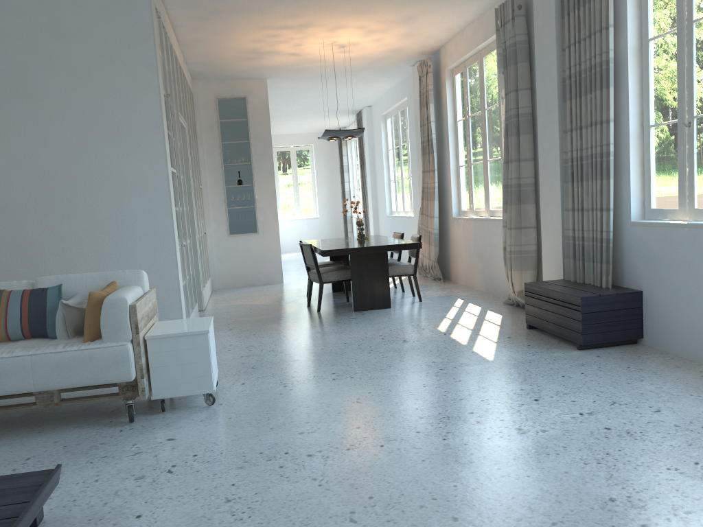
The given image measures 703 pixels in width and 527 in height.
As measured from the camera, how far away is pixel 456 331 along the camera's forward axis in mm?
5424

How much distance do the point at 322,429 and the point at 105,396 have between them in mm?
1354

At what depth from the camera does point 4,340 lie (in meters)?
3.83

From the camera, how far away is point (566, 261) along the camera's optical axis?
530 centimetres

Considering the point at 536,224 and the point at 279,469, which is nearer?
the point at 279,469

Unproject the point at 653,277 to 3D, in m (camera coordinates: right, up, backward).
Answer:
(2.17, -0.05, -4.38)

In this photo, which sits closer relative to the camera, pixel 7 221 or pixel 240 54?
pixel 7 221

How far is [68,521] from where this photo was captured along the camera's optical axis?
2453 mm

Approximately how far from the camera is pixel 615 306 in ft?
14.7

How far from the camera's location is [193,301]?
6428mm

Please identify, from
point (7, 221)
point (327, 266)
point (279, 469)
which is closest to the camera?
point (279, 469)

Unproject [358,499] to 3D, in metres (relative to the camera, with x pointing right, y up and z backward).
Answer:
(0.03, -0.93, -2.47)

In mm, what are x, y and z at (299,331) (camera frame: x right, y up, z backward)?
(-503, -588, -5907)

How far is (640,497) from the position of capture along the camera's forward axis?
233cm

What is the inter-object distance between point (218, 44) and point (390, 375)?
16.6 ft

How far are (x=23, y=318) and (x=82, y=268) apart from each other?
49.0 inches

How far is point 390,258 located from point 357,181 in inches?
310

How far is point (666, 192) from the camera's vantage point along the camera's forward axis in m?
4.31

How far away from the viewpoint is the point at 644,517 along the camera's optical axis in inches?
86.1

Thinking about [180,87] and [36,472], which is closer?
[36,472]

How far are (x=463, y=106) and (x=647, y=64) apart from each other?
3.73m

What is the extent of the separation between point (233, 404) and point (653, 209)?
3.28m

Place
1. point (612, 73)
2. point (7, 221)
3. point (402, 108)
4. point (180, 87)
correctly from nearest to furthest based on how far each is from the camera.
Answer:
point (612, 73) < point (7, 221) < point (180, 87) < point (402, 108)
